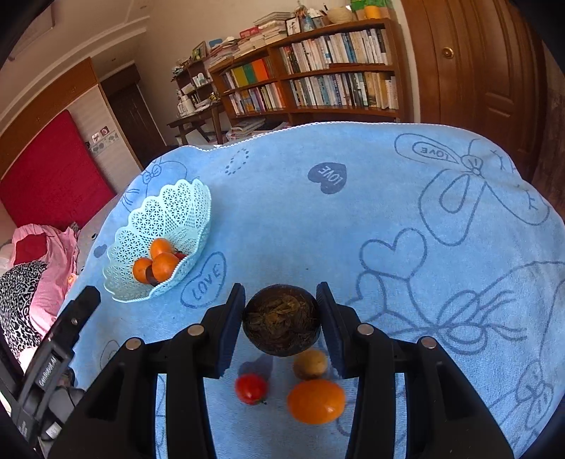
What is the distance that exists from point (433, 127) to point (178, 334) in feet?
1.598

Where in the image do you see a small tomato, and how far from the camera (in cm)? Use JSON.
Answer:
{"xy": [251, 388], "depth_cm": 13.7}

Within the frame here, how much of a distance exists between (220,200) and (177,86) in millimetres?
3328

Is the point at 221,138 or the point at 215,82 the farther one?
the point at 221,138

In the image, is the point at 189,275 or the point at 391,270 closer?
the point at 391,270

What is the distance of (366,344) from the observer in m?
0.069

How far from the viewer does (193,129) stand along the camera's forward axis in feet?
8.912

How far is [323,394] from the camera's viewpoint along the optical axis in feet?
0.381

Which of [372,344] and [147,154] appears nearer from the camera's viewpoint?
[372,344]

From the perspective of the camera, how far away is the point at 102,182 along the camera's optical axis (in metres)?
2.346

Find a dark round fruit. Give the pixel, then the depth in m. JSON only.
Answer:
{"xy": [281, 323], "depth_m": 0.103}

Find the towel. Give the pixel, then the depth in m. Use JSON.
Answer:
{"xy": [353, 219], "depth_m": 0.248}

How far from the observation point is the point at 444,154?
27.2 centimetres

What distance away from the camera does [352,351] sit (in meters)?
0.069

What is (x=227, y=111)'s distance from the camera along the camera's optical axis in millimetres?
1831

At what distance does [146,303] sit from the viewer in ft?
0.834

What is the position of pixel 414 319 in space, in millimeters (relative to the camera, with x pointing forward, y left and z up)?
(153, -116, -75)

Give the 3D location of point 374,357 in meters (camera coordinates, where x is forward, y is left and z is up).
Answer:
(0.061, -0.032, -0.042)

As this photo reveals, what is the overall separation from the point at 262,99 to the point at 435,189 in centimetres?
169.5

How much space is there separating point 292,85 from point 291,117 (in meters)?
0.245
